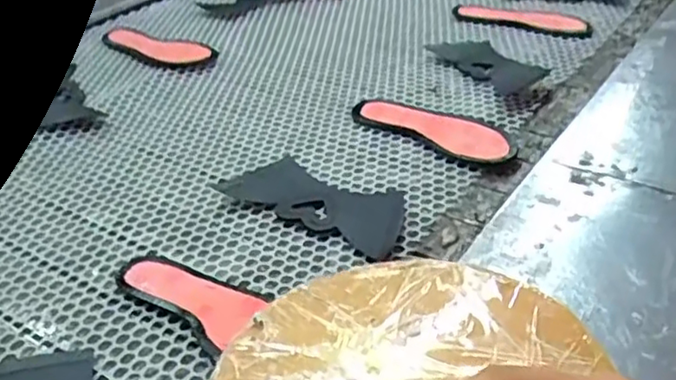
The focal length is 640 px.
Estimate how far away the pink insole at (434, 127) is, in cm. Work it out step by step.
Edge pixels: (358, 103), (514, 156)
True span: about 20.3 cm
Span in pixels = sqrt((514 - 358)^2 + (156 - 103)^2) = 165 px
Distance = focal length * true span / span in pixels = 640 * 20.3 / 165 = 78.7 cm
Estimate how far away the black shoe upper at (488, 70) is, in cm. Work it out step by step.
Edge pixels: (428, 45), (525, 90)
True span: about 15.3 cm
Span in pixels = sqrt((525 - 428)^2 + (90 - 45)^2) = 107 px
Distance = focal length * true span / span in pixels = 640 * 15.3 / 107 = 91.5 cm
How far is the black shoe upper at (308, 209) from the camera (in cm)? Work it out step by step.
Edge pixels: (218, 182), (389, 256)
True span: about 20.1 cm
Span in pixels = sqrt((389 - 218)^2 + (256 - 182)^2) = 186 px
Distance = focal length * true span / span in pixels = 640 * 20.1 / 186 = 69.2 cm
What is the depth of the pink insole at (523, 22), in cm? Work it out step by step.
Edge pixels: (453, 11), (591, 28)
True span: about 22.8 cm
Span in pixels = sqrt((591 - 453)^2 + (28 - 11)^2) = 139 px
Distance = focal length * true span / span in pixels = 640 * 22.8 / 139 = 105.0 cm
